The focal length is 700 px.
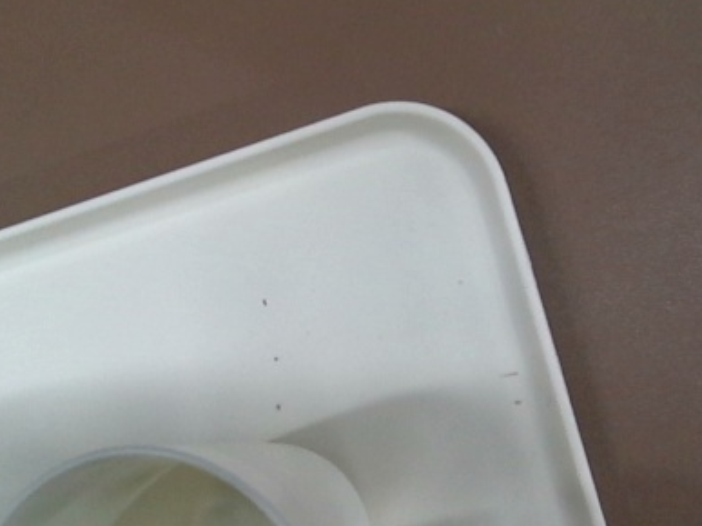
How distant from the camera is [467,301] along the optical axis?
204 millimetres

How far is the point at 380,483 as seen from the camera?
204 mm

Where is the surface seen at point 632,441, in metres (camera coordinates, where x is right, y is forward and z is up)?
(0.079, 0.191, -0.051)

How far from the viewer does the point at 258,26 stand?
233 mm

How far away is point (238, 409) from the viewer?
0.711 ft

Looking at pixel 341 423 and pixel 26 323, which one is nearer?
pixel 341 423

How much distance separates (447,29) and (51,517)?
172mm

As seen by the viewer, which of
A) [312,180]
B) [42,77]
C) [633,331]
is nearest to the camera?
[633,331]

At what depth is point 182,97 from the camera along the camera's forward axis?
0.236m

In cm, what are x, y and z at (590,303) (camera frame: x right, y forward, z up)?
(6.9, 19.9, -1.2)

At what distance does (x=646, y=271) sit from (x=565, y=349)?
1.27 inches

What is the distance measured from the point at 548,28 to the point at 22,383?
7.95 inches

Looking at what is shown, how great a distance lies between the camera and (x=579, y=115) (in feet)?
0.677

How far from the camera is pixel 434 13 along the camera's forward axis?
0.724 feet

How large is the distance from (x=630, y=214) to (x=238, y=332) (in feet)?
0.402

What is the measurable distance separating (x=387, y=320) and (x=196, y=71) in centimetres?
10.4

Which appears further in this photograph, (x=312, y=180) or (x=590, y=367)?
(x=312, y=180)

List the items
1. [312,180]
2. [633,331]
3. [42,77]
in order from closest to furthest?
[633,331] < [312,180] < [42,77]

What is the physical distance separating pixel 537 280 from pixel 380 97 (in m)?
0.075

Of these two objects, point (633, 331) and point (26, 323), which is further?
point (26, 323)

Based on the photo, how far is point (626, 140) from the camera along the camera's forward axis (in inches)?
7.97

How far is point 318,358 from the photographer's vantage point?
21.3 cm

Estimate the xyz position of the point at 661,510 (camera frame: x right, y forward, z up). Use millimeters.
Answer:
(87, 187, -69)
